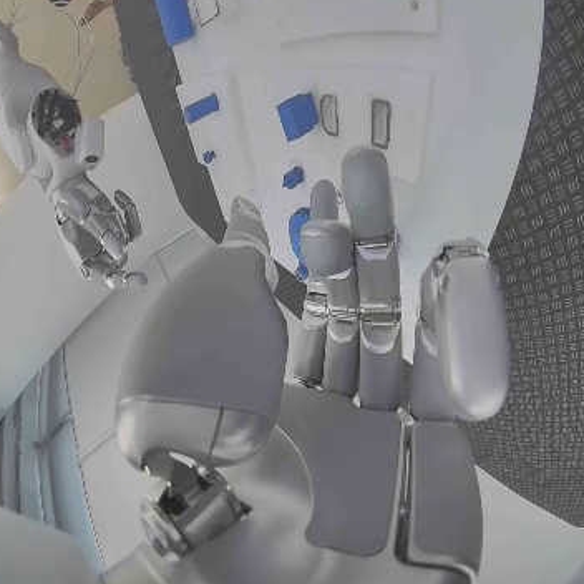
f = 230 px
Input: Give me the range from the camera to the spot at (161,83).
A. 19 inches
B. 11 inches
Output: B
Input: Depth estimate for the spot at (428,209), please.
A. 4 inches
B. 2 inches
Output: A
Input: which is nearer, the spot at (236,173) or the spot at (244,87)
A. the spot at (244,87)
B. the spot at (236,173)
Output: A
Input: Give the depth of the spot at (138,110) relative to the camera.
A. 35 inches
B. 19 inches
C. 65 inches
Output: A
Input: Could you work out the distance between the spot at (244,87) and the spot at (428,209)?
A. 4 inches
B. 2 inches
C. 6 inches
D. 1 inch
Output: C
